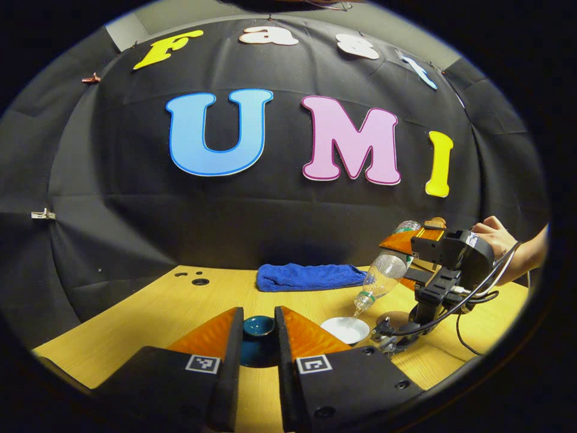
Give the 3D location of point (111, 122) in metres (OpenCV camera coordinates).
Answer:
(-0.603, -0.398, 0.386)

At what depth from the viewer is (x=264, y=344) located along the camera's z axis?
98mm

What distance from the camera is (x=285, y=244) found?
2.049ft

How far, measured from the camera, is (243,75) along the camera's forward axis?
0.453m

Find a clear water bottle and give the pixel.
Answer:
(382, 276)

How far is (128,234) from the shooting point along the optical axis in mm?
514

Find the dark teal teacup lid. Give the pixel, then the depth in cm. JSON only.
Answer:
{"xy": [258, 326], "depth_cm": 11.0}

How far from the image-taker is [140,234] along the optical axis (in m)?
0.528

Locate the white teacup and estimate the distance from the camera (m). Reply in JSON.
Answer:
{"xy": [344, 329], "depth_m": 0.279}

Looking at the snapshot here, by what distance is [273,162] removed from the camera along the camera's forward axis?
532 mm

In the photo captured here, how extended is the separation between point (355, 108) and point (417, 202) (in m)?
0.444

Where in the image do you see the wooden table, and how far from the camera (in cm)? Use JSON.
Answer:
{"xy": [152, 325], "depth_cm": 24.6}

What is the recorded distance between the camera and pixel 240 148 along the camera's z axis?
0.499 meters

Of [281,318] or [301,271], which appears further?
[301,271]

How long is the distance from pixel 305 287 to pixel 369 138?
556 mm

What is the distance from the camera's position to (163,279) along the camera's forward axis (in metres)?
0.479

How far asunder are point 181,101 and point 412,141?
0.809m

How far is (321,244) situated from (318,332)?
1.807 feet

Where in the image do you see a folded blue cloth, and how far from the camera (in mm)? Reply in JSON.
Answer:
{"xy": [308, 276], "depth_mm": 583}

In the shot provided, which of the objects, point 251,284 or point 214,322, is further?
point 251,284

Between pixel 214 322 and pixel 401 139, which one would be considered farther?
pixel 401 139

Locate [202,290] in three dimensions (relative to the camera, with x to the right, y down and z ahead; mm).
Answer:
(-226, 227, 453)
